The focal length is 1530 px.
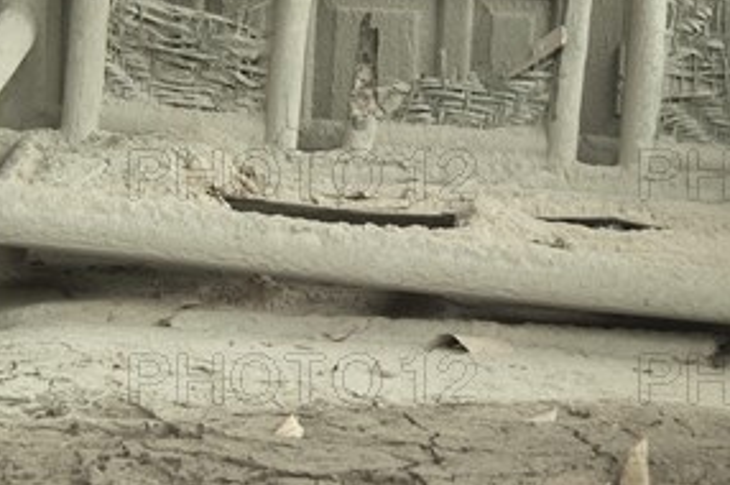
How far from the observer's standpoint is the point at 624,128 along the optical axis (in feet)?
15.6

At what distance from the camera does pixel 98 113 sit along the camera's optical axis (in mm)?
4734

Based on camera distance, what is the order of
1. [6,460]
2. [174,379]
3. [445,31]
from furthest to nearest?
[445,31], [174,379], [6,460]

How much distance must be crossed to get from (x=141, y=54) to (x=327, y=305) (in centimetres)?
102

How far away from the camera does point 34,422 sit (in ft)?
11.3

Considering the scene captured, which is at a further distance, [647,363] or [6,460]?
[647,363]

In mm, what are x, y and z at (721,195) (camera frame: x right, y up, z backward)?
(1082, 143, -4647)

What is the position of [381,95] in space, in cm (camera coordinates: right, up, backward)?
(5, 47, -493)

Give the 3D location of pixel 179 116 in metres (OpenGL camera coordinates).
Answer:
(-0.57, 0.39, -4.75)

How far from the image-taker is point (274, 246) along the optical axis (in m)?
4.15

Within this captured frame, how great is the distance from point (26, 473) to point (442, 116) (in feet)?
7.03

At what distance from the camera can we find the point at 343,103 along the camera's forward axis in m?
5.52

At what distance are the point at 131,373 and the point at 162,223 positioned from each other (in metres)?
0.48

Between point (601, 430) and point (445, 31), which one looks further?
point (445, 31)

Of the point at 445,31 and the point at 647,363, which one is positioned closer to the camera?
the point at 647,363

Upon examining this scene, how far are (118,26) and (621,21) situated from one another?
1.79 metres

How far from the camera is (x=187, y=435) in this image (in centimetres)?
341

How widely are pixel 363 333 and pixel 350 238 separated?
1.08 ft

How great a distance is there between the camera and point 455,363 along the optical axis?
13.3 ft

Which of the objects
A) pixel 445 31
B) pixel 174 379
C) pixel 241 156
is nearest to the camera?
pixel 174 379

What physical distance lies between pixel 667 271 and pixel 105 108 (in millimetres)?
1817

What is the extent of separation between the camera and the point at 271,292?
183 inches

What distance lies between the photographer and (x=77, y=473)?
314 centimetres
